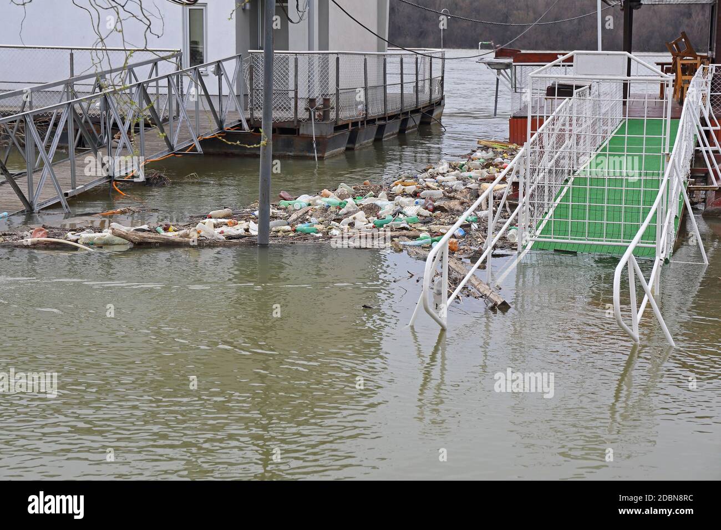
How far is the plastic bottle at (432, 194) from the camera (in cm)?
1224.2
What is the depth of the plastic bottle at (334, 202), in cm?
1192.2
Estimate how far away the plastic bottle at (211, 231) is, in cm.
990.6
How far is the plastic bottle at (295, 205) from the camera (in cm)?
1197.7
